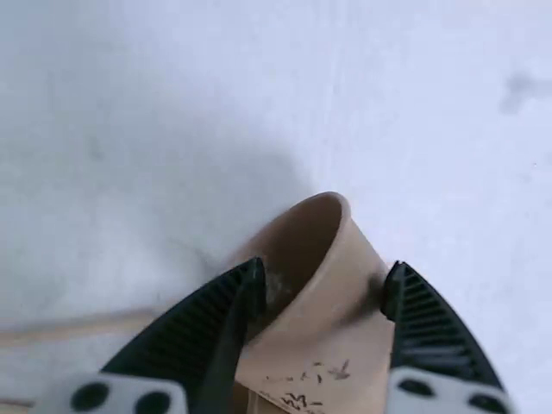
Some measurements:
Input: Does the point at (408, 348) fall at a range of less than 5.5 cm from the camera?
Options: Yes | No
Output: No
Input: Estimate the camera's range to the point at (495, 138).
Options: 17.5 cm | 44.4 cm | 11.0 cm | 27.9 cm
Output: 17.5 cm
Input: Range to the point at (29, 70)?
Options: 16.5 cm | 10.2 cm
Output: 16.5 cm
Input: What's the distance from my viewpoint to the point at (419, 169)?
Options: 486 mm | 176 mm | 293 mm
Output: 176 mm
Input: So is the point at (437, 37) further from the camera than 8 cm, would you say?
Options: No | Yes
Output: Yes
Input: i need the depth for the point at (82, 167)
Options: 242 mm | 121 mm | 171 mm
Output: 171 mm
